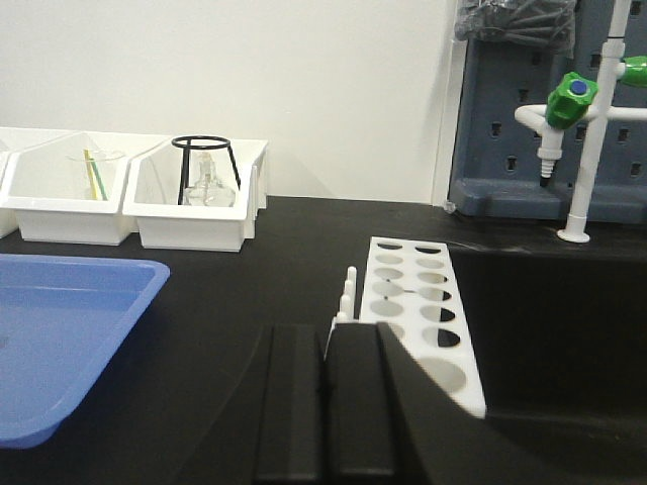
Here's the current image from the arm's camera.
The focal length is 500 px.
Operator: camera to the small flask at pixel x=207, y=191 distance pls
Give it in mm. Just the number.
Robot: 708
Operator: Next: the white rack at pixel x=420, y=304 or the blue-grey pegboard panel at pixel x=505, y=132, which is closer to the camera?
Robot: white rack
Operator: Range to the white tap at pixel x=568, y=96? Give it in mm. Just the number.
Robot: 502
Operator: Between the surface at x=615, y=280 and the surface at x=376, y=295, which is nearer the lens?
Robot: surface at x=376, y=295
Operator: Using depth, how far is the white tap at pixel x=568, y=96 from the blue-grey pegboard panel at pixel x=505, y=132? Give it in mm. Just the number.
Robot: 325
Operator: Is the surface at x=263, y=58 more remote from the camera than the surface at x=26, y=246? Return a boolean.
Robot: True
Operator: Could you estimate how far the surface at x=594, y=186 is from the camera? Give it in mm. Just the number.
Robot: 835
